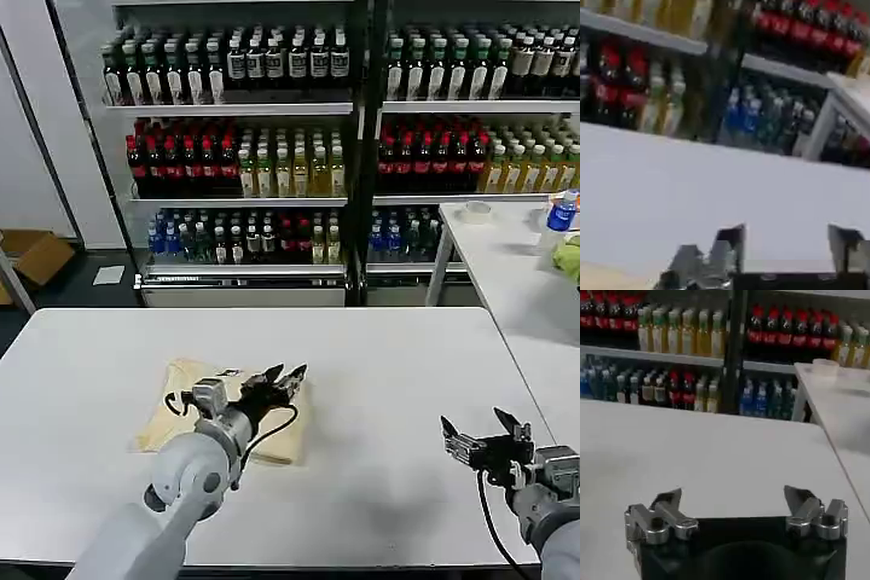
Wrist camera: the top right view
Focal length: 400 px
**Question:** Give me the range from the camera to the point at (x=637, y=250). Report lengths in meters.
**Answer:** The point at (x=637, y=250) sits about 0.328m away.

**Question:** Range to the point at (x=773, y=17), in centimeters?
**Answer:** It's 123.4cm away.

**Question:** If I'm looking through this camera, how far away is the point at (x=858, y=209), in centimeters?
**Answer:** It's roughly 50.0cm from the lens.

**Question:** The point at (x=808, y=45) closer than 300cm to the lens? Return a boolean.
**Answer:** true

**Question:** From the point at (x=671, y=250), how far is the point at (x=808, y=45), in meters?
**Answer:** My estimate is 1.109m.

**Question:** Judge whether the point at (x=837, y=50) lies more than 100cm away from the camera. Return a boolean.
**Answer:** true

